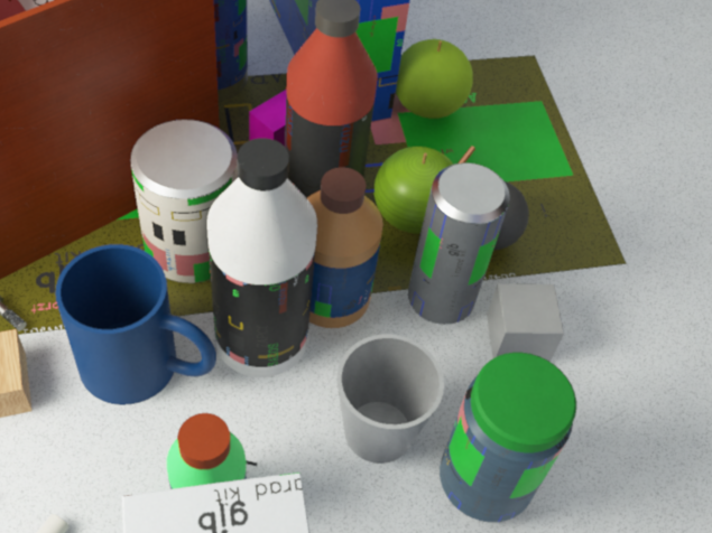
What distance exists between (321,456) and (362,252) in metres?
0.145

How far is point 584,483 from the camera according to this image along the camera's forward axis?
2.189 ft

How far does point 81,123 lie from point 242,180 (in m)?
0.176

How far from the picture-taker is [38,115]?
63.6 centimetres

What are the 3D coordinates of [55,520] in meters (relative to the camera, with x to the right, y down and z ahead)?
(-0.191, 0.162, 0.606)

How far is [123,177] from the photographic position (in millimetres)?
737

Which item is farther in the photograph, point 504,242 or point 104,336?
point 504,242

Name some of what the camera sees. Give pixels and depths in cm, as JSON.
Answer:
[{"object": "bottle", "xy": [343, 249], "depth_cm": 64.8}, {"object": "can", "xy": [456, 242], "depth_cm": 64.6}, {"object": "jar", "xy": [507, 436], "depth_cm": 54.8}, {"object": "cube", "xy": [525, 319], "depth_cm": 69.2}]

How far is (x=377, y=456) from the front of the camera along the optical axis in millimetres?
649

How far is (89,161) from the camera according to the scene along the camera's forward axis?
0.699 m

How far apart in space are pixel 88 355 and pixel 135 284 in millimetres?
67

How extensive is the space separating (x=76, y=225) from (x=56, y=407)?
14.9 cm

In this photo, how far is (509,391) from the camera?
564 mm

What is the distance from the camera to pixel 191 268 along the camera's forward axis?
716mm

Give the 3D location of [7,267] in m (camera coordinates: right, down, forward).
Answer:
(-0.264, 0.000, 0.720)

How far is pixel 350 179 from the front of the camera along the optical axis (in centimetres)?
63.8

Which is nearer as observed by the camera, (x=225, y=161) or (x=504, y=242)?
(x=225, y=161)

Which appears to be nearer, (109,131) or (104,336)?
(104,336)
